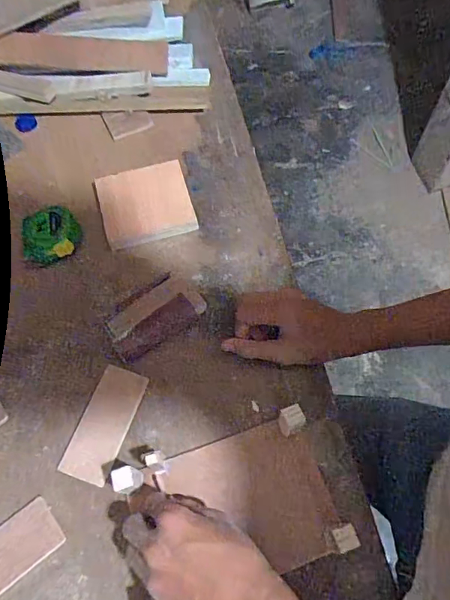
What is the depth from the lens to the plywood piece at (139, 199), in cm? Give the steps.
Edges: (101, 216), (189, 194)
Actual size across the line of sight ≈ 12.2 cm
Apparent size = √((189 - 101)² + (216 - 194)²) = 91 px
Focal length ≈ 440 px
Depth = focal length × actual size / apparent size = 440 × 12.2 / 91 = 59.0 cm
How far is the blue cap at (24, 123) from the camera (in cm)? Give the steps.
Edges: (14, 124), (37, 124)
Actual size across the line of sight ≈ 3.5 cm
Apparent size = 37 - 14 = 23 px
Depth = focal length × actual size / apparent size = 440 × 3.5 / 23 = 67.0 cm
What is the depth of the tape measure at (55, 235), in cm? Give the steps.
Edges: (21, 235), (82, 235)
Actual size across the line of sight ≈ 7.7 cm
Apparent size = 82 - 21 = 61 px
Depth = focal length × actual size / apparent size = 440 × 7.7 / 61 = 55.5 cm
